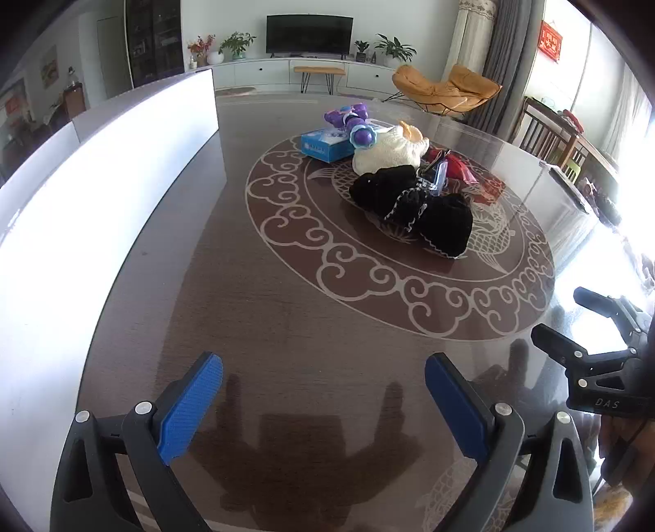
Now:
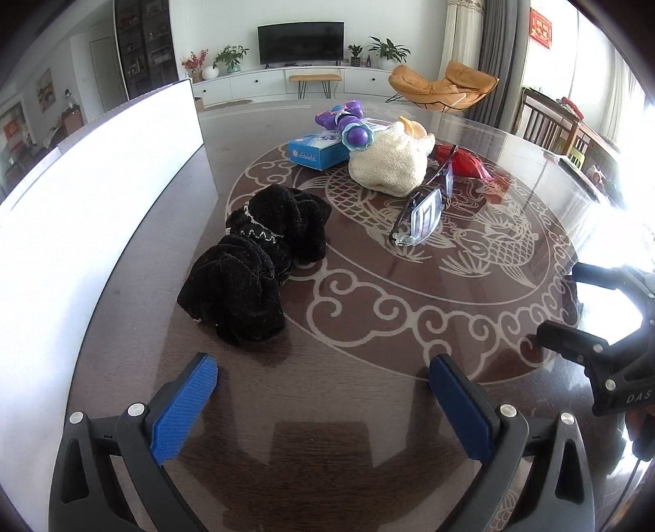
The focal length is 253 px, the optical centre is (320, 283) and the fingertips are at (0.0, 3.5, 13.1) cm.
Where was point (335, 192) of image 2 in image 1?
[340, 182]
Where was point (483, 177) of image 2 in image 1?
[467, 179]
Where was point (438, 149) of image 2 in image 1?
[431, 152]
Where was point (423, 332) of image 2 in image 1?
[409, 295]
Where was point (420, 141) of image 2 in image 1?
[416, 144]
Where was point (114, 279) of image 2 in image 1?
[137, 247]
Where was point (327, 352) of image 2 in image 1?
[332, 304]
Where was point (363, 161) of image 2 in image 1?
[366, 157]
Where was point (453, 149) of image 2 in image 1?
[445, 152]
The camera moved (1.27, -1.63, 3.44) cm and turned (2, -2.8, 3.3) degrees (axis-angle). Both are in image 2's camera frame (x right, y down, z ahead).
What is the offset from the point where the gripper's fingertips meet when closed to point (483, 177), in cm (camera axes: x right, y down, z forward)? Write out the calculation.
Match in image 1: (467, 179)
Lens distortion: too large to triangulate
Depth ~ 19.6 cm
Right of the camera ~ 16.1 cm
Down from the camera ~ -10.5 cm
Offset = (right, down, depth) - fingertips = (16.1, -10.5, 19.6) - (0.0, 3.5, 13.1) = (16.1, -14.0, 6.5) cm
Would closing now pinch that exact spot? no
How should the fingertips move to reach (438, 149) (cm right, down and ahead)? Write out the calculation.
Match in image 1: (431, 152)
Lens distortion: too large to triangulate
Depth ~ 22.2 cm
Right of the camera ~ 12.7 cm
Down from the camera ~ -14.4 cm
Offset = (right, down, depth) - fingertips = (12.7, -14.4, 22.2) - (0.0, 3.5, 13.1) = (12.7, -17.9, 9.1) cm
Would closing now pinch that exact spot? no
